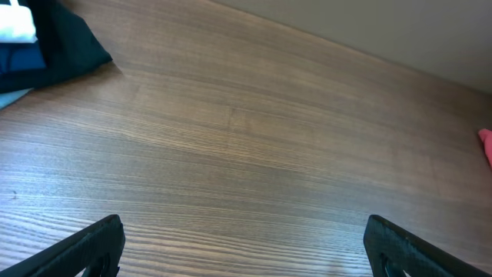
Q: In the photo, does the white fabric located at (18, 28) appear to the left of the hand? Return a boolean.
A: True
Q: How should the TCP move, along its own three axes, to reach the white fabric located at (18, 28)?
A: 26.8 centimetres left, then 6.1 centimetres up, then 24.7 centimetres forward
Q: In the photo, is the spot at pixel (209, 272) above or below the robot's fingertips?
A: Below
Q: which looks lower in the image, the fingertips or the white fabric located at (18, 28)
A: The fingertips
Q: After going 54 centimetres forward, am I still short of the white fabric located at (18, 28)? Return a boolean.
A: False
